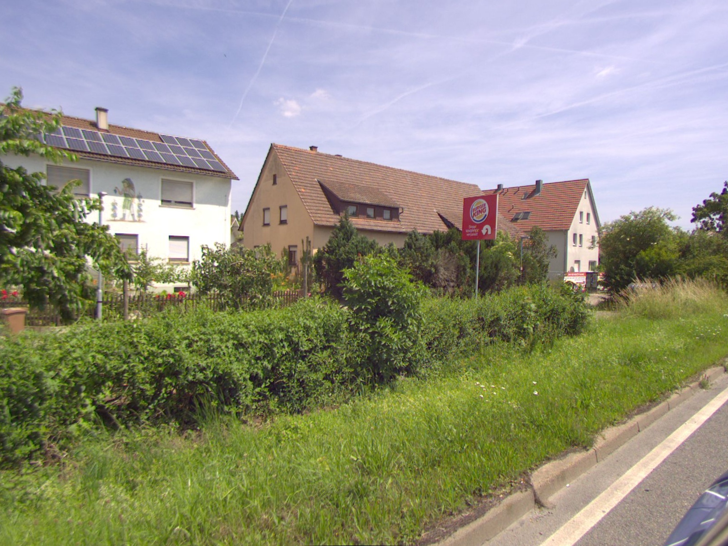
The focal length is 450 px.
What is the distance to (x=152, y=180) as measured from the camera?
22.5 meters

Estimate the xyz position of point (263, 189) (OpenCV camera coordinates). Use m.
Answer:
(-7.60, -6.01, 33.87)

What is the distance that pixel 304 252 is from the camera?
2968 cm

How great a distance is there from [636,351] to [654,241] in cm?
2191

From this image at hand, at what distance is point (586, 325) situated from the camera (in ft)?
38.6

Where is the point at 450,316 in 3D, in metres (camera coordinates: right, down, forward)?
(1.61, 0.79, 8.52)

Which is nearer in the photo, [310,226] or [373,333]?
[373,333]

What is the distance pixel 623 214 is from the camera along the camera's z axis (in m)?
26.1

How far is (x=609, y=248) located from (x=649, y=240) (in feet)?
6.90

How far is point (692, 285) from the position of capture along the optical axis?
17599 millimetres

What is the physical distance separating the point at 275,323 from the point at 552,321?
23.7 ft

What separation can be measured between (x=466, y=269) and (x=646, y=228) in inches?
411

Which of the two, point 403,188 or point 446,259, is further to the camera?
point 403,188

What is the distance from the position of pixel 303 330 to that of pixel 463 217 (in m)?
6.23

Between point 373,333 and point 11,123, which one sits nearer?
point 11,123

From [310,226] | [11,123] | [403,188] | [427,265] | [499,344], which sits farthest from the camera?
[403,188]

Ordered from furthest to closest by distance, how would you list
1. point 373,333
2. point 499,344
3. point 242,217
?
point 242,217
point 499,344
point 373,333

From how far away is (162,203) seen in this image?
22944 mm

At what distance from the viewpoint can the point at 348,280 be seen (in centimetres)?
695

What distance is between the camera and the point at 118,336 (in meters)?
4.71

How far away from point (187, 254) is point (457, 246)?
14.7m

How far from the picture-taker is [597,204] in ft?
179

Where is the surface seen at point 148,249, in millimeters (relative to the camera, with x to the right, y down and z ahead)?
(-10801, -1123, 22448)
